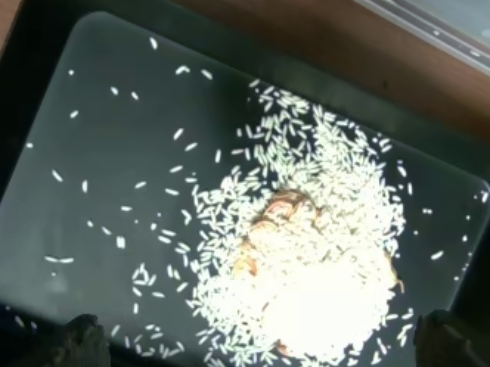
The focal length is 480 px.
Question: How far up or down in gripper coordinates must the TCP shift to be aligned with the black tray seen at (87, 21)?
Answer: up: 3.4 cm

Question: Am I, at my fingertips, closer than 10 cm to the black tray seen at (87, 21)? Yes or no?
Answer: no

